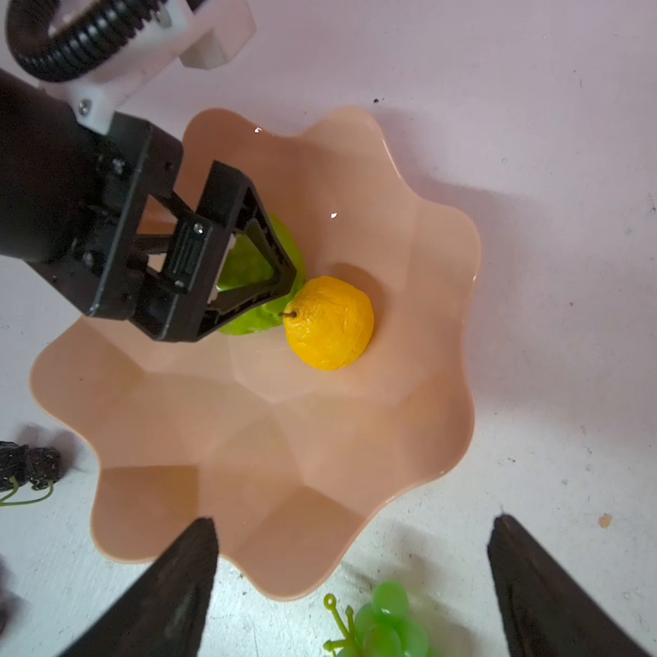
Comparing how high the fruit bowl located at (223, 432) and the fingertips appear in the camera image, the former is higher.
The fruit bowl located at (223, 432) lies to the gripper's left.
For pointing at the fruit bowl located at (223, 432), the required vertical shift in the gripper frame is down.
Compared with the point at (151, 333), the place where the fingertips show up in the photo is lower.
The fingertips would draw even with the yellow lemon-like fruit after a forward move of 12 centimetres.
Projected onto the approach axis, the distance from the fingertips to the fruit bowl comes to 12 centimetres.
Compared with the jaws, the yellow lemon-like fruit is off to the left.
